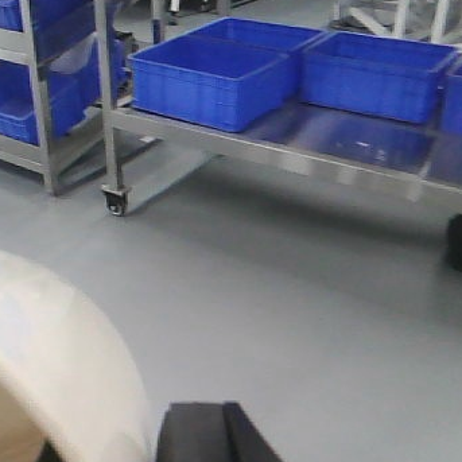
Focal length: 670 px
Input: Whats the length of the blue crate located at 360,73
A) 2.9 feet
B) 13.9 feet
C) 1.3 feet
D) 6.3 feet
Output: C) 1.3 feet
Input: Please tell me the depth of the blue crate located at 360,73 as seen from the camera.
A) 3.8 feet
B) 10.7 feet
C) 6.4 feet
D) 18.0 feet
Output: C) 6.4 feet
